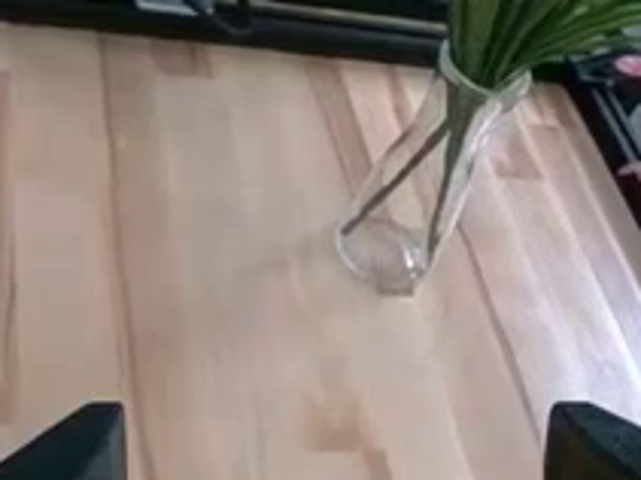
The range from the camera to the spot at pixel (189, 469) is 18in.
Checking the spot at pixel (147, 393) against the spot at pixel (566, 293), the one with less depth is the spot at pixel (147, 393).
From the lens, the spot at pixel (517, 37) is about 18in away.
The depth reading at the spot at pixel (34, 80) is 23in.
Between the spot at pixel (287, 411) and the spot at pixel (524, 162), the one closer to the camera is the spot at pixel (287, 411).
